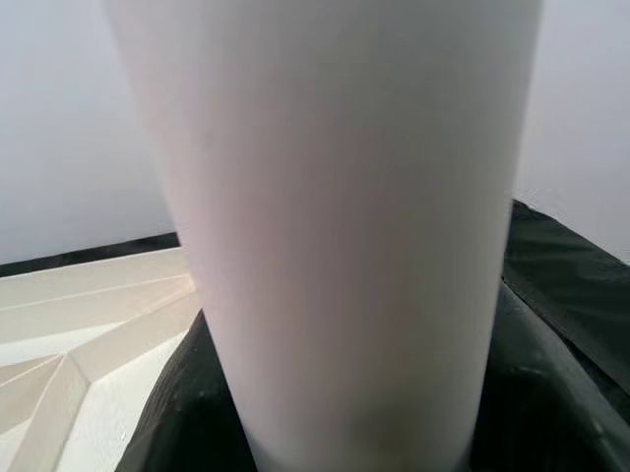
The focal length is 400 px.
(1) distance camera point 535,198
Report lengths in inches. No need to be exact. Answer in JSON.
Solution: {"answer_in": 19}
(2) Figure out whether point 120,399 or point 104,191 is nearer the camera. Answer in JSON.
Solution: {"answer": "point 120,399"}
(3) how far point 397,178 from point 120,399
Report lengths in inches. No need to be exact. Answer in JSON.
Solution: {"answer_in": 12}
(4) Along the viewing direction, how far away is point 289,157 in inches? No need to be exact. Answer in JSON.
Solution: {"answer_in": 2}
(5) What is the true 3D distance from point 289,157 to point 535,198 in inches? No need to be exact. Answer in JSON.
Solution: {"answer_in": 20}
(6) What's the range from the camera to point 28,82 in inches? No need to be exact. Answer in JSON.
Solution: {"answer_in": 14}
(7) Could you estimate how far point 397,178 is from the camera in inches? No need to be exact. Answer in JSON.
Solution: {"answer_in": 2}
